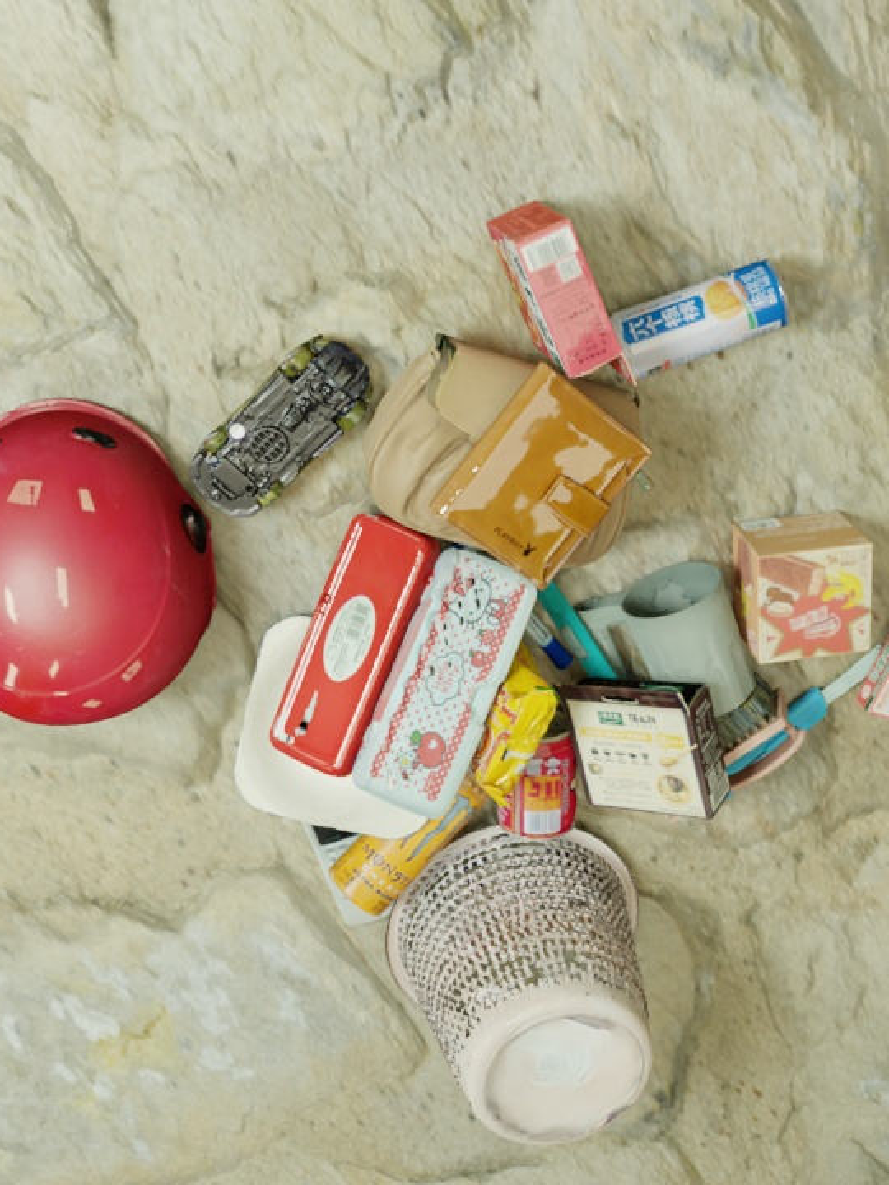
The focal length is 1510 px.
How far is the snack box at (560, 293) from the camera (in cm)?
107.5
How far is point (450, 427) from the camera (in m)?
1.07
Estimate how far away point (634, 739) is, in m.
1.17
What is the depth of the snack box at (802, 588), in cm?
120.7
